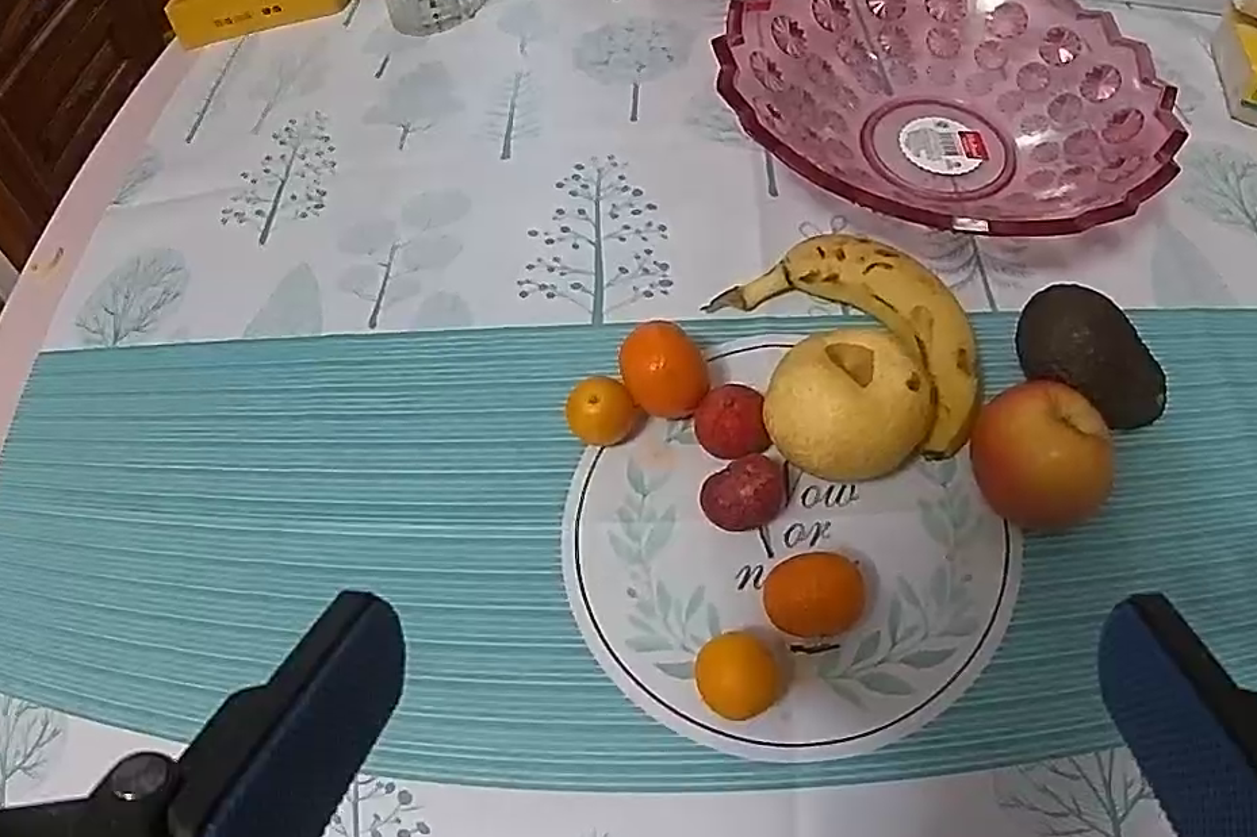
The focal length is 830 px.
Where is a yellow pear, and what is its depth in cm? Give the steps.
Position in the image: (849, 404)
Endpoints: (773, 443), (922, 368)
Size in the image = sqrt((922 - 773)^2 + (443 - 368)^2) = 167 px
Real size: about 6.9 cm
Depth = focal length * real size / size in the image = 830 * 6.9 / 167 = 34.3 cm
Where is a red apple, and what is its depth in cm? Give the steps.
Position in the image: (1043, 453)
Endpoints: (1041, 380), (1041, 529)
Size in the image = 529 - 380 = 149 px
Real size: about 6.3 cm
Depth = focal length * real size / size in the image = 830 * 6.3 / 149 = 35.1 cm
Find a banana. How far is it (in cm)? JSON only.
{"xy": [870, 276], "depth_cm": 40.9}
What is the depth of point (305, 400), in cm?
39.9
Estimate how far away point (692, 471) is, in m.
0.38
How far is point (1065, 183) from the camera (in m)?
0.46
